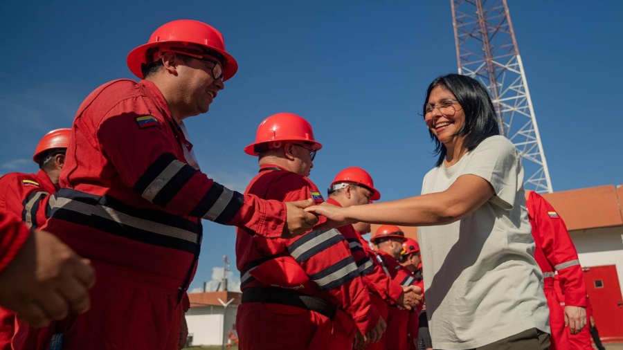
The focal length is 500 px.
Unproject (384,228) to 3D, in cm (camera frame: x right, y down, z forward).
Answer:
(141, 103, 962)

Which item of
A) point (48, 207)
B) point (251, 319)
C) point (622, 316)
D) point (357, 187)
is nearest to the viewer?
point (48, 207)

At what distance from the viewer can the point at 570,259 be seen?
513 cm

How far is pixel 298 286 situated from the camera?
366 cm

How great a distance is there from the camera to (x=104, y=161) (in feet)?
7.87

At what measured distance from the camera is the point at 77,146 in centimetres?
248

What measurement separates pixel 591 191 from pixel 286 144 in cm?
1563

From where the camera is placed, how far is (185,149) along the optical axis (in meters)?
2.84

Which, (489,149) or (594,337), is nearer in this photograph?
(489,149)

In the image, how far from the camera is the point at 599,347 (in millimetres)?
12281

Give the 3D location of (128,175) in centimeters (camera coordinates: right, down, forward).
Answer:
(-83, 0, 227)

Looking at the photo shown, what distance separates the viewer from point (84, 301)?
119 centimetres

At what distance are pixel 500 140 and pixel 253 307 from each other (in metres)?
2.11

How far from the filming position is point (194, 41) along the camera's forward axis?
3.09m

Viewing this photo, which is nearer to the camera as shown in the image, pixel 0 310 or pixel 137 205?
pixel 137 205

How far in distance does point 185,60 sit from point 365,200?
3.96 meters

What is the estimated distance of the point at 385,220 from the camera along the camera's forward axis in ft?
8.61

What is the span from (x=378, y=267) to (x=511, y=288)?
9.71 feet

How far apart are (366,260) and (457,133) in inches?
95.3

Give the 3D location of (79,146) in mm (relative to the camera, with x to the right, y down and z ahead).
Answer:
(-1144, -138, 2471)

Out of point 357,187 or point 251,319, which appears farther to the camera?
point 357,187

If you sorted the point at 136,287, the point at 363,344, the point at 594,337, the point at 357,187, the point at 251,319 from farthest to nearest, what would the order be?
the point at 594,337
the point at 357,187
the point at 363,344
the point at 251,319
the point at 136,287

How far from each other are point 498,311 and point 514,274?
0.20 m
